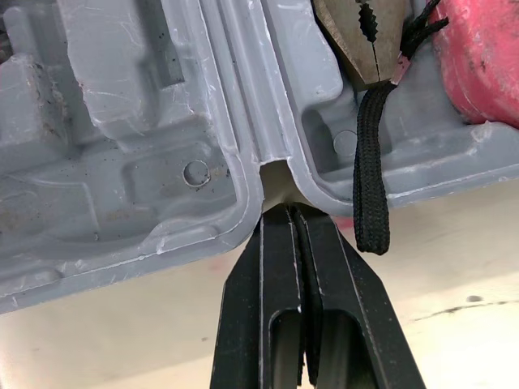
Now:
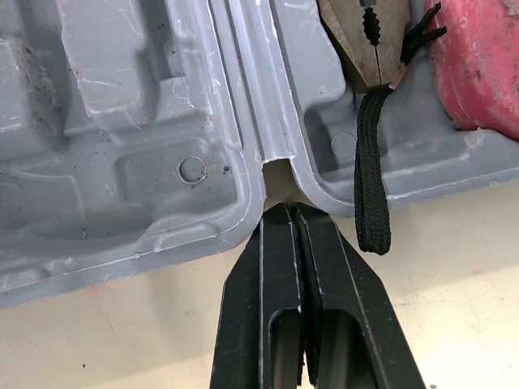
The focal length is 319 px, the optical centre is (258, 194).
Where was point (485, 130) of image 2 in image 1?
moved
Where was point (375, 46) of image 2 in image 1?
moved
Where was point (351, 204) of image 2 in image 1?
on the gripper
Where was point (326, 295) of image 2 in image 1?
on the gripper
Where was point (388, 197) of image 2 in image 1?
on the gripper
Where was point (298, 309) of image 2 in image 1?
on the gripper
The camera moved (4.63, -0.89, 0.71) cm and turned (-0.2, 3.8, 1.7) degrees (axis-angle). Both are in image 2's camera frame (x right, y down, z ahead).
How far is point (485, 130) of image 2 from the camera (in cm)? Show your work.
Match in image 1: it moved, so can't triangulate
Depth ≈ 8.9 cm
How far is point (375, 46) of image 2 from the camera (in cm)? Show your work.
Match in image 1: it moved, so can't triangulate
Depth ≈ 9.1 cm
